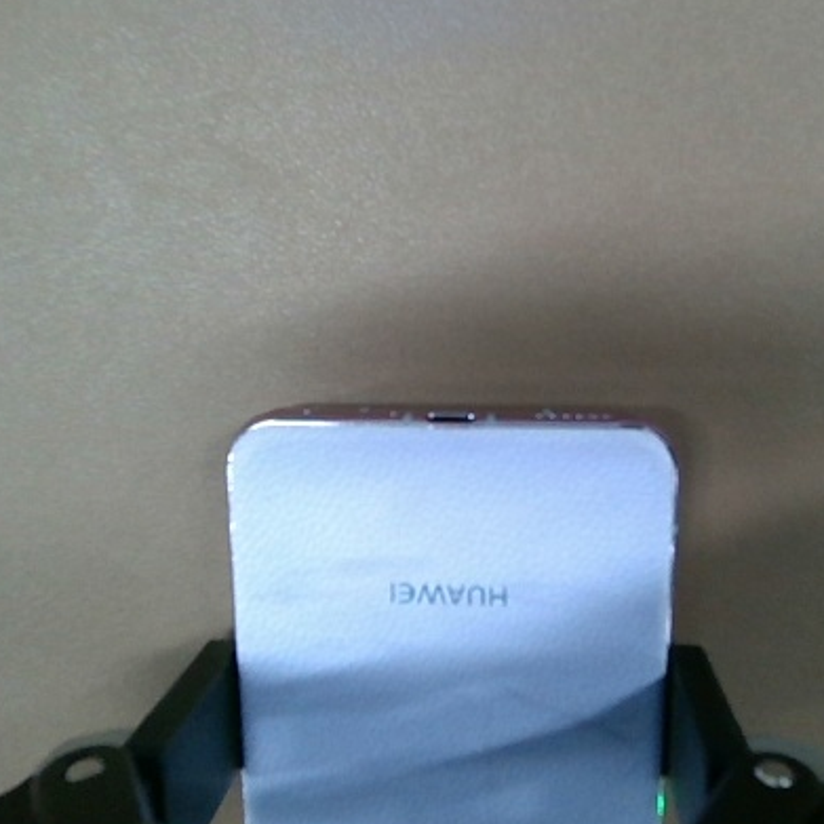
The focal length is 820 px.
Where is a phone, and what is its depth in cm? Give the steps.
Pixel: (456, 574)
Endpoints: (237, 643), (666, 643)
Apparent span = 666 - 237 = 429 px
Actual span ≈ 7.2 cm
Distance = focal length * actual span / apparent span = 820 * 7.2 / 429 = 13.8 cm
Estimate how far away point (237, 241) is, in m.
0.144
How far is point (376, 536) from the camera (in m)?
0.134
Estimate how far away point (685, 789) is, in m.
0.129
